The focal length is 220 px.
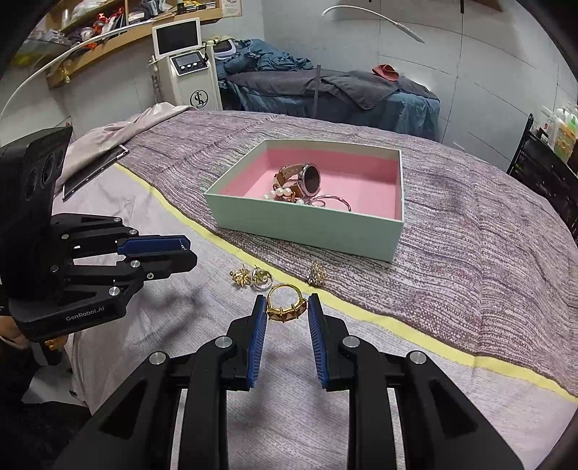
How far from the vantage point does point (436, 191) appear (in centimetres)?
24.6

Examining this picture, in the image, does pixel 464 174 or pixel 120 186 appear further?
pixel 120 186

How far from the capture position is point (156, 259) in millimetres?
144

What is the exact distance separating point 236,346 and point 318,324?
37 millimetres

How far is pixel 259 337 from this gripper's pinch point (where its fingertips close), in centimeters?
4.0

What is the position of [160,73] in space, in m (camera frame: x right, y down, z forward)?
(-0.856, -1.133, 0.960)

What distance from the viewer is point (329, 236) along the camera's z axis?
0.196 meters

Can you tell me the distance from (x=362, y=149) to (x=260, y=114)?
402 mm

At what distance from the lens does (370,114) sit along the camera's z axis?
0.725 meters

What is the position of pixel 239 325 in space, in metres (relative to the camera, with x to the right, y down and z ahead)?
(-0.022, 0.037, 0.094)

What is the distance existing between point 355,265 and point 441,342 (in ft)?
0.337

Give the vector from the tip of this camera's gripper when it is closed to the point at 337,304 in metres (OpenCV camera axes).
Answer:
(0.037, 0.012, 0.040)

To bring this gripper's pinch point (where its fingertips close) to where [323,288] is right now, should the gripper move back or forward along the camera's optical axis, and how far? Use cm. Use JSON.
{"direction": "forward", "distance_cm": 5.2}

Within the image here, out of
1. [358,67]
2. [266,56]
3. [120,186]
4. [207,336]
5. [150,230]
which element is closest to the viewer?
[207,336]

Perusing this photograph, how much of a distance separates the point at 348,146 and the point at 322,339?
0.258 meters

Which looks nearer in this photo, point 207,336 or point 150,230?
point 207,336

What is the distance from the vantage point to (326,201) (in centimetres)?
26.3

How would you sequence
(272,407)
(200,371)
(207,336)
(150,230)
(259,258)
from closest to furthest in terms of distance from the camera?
(200,371), (272,407), (207,336), (259,258), (150,230)

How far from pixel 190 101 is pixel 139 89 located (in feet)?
2.045

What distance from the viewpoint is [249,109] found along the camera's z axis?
55.30 inches

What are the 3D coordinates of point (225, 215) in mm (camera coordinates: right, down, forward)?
(-68, -31, 232)

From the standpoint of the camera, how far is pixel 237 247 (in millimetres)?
228

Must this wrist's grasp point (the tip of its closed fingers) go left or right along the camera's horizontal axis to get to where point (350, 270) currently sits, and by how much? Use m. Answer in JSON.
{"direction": "right", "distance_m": 0.053}

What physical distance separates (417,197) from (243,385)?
0.277 meters

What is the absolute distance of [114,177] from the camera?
14.57 inches

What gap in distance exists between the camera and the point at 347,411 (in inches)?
4.26

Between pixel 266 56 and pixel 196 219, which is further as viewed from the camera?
pixel 266 56
